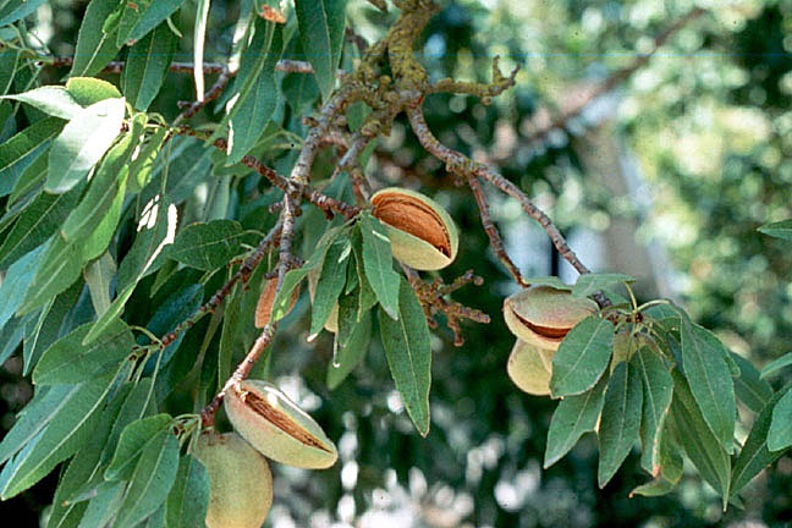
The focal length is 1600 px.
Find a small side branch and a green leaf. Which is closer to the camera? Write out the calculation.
Small side branch: at (494, 231), depth: about 57.6 cm
Green leaf: at (410, 355), depth: about 51.5 cm
Compare the depths: 51.5 < 57.6
Answer: green leaf
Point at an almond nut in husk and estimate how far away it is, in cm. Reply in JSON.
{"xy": [278, 425], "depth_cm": 49.1}
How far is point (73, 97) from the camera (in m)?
0.491
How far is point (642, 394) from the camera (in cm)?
51.3
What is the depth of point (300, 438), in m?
0.494
